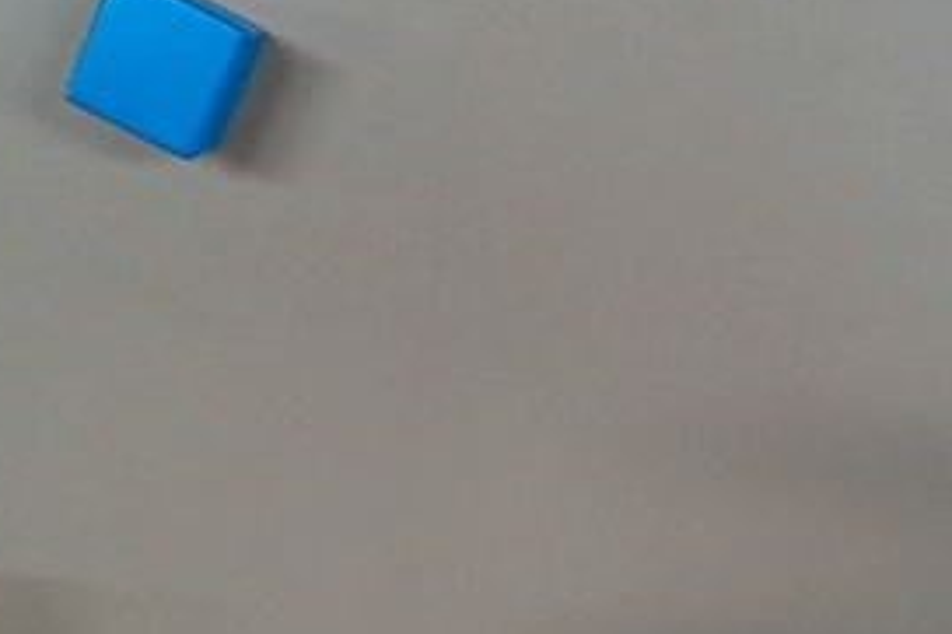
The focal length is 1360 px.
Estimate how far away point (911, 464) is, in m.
0.574
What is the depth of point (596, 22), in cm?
51.6
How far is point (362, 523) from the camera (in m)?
0.577
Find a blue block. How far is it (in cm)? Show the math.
Location: (162, 68)
Edge pixels: (92, 31), (239, 98)
Size in the image = sqrt((239 - 92)^2 + (98 - 31)^2) = 162 px
True size ≈ 5.3 cm
Depth = focal length * true size / size in the image = 1360 * 5.3 / 162 = 44.5 cm
